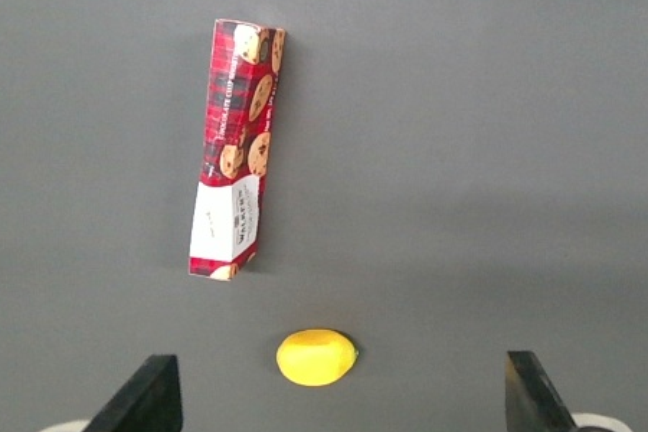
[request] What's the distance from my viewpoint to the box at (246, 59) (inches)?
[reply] Estimated at 18.4 inches.
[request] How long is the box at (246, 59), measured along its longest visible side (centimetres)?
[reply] 22.8 centimetres or so.
